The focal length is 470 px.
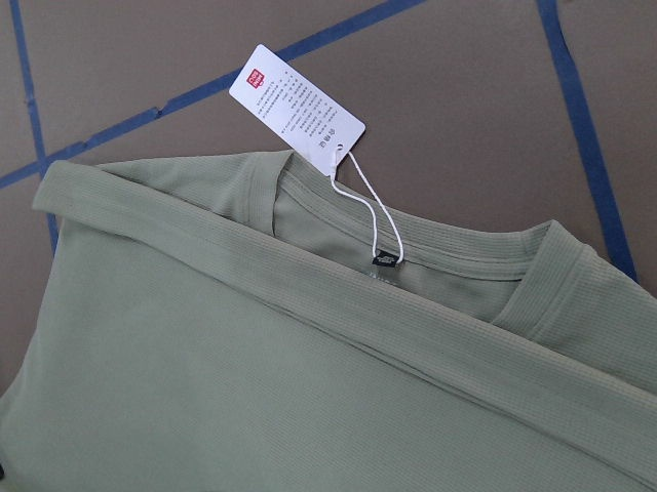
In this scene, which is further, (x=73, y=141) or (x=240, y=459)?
(x=73, y=141)

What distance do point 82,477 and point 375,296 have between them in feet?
0.91

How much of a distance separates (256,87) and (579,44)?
0.644 ft

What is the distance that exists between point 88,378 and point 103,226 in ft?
0.39

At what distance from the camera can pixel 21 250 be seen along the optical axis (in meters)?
0.40

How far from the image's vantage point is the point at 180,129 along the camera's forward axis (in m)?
0.34

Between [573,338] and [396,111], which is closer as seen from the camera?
[573,338]

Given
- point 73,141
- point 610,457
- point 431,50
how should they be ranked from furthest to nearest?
point 73,141, point 431,50, point 610,457

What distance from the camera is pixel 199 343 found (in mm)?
332

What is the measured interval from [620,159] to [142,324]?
0.33 metres

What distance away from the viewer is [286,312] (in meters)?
0.31

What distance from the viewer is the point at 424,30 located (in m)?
0.28

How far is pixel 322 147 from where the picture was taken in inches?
11.94

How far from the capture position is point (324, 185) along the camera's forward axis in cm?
30.1

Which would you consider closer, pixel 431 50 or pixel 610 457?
pixel 610 457

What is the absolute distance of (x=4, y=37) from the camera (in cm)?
41.9

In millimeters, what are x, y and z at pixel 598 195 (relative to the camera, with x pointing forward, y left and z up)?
(248, -141, 26)

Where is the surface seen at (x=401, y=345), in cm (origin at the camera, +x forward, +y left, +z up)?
(27.9, -4.2, -6.0)

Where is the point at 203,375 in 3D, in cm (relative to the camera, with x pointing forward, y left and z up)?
(32.9, 8.7, -9.1)

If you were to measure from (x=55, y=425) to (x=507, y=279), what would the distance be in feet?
1.18

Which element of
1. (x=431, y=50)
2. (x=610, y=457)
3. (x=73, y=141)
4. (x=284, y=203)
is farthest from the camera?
(x=73, y=141)

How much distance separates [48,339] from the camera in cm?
38.5

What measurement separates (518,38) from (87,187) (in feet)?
1.05
